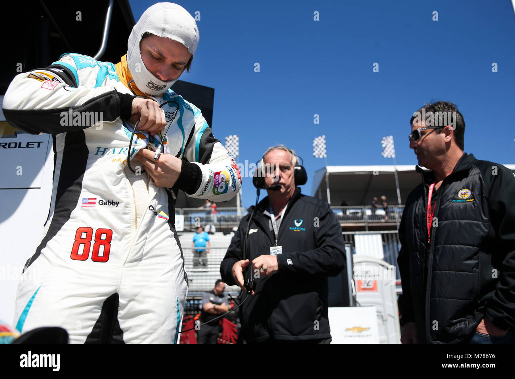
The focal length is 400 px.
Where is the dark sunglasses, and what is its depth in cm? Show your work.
Location: (417, 134)
Edges: (409, 137), (444, 126)
Span in the image = sqrt((444 - 409)^2 + (137 - 126)^2) = 37 px
Physical span ≈ 15.0 cm
Depth = focal length * physical span / span in the image = 400 * 15.0 / 37 = 162.2 cm
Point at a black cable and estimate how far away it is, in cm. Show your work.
Location: (162, 138)
Edges: (127, 164), (176, 102)
Span in the image = sqrt((176 - 127)^2 + (164 - 102)^2) = 79 px
Physical span ≈ 21.6 cm
Depth = focal length * physical span / span in the image = 400 * 21.6 / 79 = 109.4 cm
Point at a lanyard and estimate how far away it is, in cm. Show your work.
Location: (429, 209)
Edges: (427, 242), (453, 168)
Span in the image = sqrt((453 - 427)^2 + (242 - 168)^2) = 78 px
Physical span ≈ 29.1 cm
Depth = focal length * physical span / span in the image = 400 * 29.1 / 78 = 149.2 cm
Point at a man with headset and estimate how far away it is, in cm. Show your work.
Location: (285, 257)
Edges: (283, 342), (286, 147)
Span in the image = sqrt((286 - 283)^2 + (342 - 147)^2) = 195 px
Physical span ≈ 79.6 cm
Depth = focal length * physical span / span in the image = 400 * 79.6 / 195 = 163.3 cm
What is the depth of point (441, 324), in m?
1.331
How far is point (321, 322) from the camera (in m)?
1.568
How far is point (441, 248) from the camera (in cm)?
139.2
